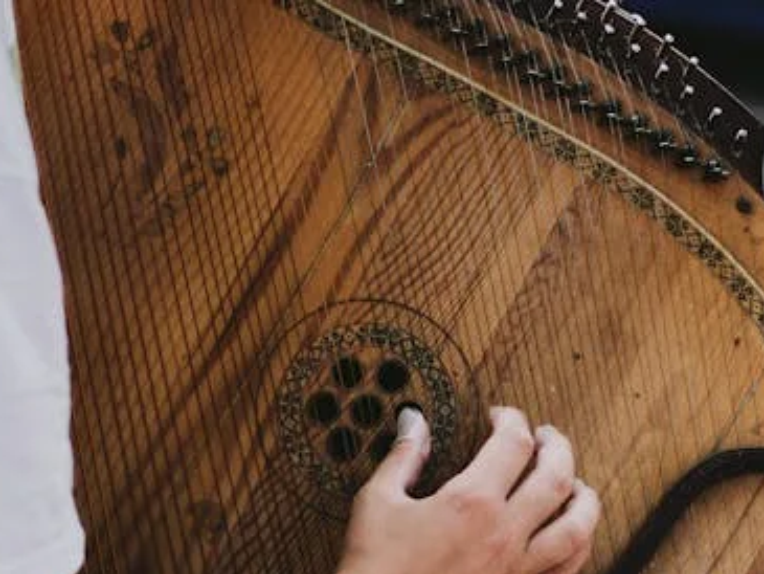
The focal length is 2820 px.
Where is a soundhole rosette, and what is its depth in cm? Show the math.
Position in the image: (367, 399)
Endpoints: (281, 466), (451, 338)
Size in pixels = sqrt((451 - 281)**2 + (466 - 338)**2) = 213 px
Physical size ~ 10.0 cm
Depth = focal length * physical size / size in pixels = 2820 * 10.0 / 213 = 132.4 cm
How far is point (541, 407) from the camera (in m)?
1.360
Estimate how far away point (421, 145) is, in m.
1.335
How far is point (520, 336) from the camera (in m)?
1.357
